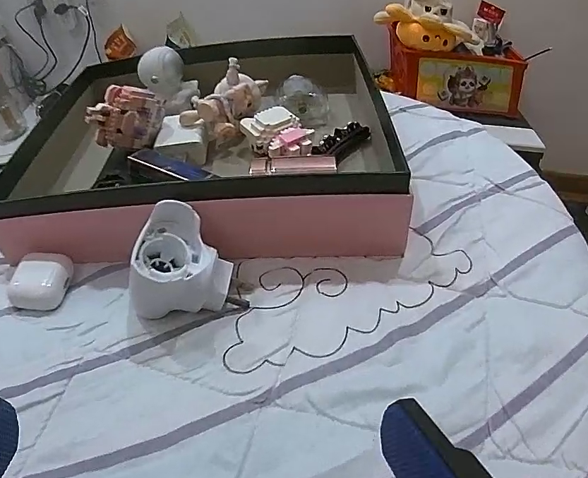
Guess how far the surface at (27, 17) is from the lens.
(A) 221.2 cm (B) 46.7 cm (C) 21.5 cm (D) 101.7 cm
(D)
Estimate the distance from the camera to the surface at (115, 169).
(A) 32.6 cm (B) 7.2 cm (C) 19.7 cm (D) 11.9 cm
(A)
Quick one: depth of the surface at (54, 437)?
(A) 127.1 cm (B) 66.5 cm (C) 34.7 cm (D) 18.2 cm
(D)
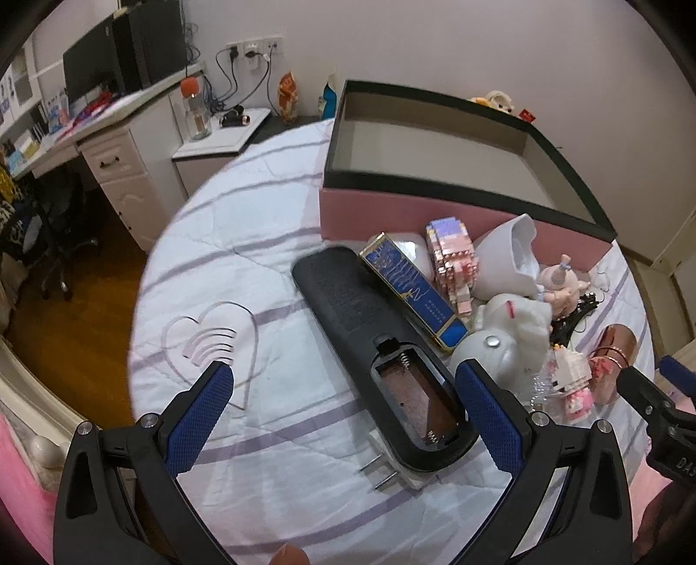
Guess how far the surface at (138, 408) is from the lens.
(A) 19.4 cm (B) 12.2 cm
(B)
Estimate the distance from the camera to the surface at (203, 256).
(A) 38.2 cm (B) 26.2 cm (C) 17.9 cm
(C)
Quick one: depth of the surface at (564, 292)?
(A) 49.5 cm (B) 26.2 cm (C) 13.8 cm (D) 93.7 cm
(C)
